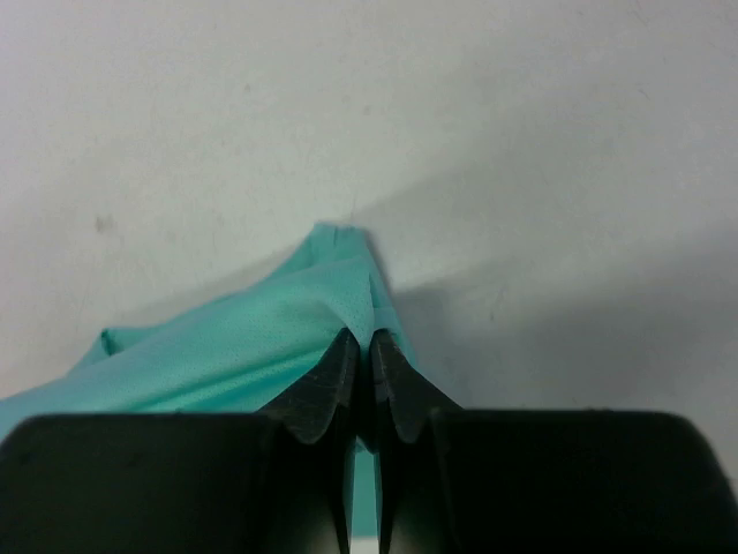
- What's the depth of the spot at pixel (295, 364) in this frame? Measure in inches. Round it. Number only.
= 6
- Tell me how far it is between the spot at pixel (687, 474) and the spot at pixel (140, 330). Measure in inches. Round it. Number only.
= 12
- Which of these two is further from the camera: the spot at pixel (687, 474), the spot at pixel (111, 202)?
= spot at pixel (111, 202)
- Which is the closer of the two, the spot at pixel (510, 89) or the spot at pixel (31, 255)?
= spot at pixel (510, 89)
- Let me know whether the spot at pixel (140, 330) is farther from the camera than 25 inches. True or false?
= false
